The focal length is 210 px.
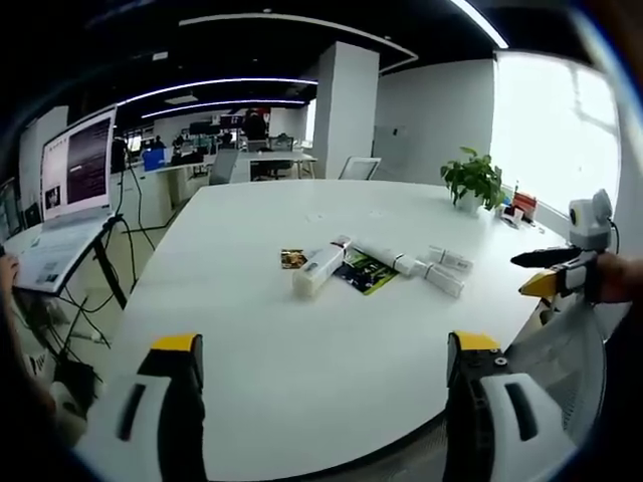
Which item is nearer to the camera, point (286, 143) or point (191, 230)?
point (191, 230)

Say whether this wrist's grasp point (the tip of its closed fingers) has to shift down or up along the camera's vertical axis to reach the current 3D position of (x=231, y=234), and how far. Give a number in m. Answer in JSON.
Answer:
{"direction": "up", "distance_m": 0.065}

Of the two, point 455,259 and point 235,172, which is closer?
point 455,259

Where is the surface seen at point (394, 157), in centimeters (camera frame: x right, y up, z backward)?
(117.1, 141.3, -328.9)

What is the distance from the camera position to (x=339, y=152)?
2.851m

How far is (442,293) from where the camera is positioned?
0.361 m

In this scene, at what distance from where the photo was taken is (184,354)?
7.1 cm

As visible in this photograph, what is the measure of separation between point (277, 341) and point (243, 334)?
50 millimetres

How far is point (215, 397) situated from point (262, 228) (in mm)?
456

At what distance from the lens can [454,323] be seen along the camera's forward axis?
288 millimetres

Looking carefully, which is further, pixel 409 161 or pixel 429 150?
pixel 409 161

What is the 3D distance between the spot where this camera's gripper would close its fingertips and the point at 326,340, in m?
0.167

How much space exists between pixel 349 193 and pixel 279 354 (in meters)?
0.821

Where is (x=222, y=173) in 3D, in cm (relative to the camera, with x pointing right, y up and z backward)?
(-102.2, 66.2, -185.2)

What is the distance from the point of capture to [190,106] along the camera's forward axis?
422.0 cm

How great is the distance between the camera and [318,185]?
3.517 feet

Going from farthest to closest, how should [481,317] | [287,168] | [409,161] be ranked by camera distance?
[287,168] > [409,161] > [481,317]

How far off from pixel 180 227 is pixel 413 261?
64.4 cm

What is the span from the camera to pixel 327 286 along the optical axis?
1.219ft

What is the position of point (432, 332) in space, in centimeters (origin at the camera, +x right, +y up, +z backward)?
(16.6, -14.5, -27.7)

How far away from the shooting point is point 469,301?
33.6 centimetres

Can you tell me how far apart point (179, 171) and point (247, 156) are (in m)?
1.069

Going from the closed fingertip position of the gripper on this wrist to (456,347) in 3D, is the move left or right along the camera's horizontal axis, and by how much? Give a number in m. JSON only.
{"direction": "right", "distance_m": 0.064}

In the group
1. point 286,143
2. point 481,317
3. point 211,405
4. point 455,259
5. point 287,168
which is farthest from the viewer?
point 286,143

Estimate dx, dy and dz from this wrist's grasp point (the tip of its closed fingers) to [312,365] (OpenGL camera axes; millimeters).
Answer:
(-13, -105, -106)

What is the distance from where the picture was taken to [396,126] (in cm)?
308.1

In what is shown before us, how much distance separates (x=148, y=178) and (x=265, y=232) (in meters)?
2.313
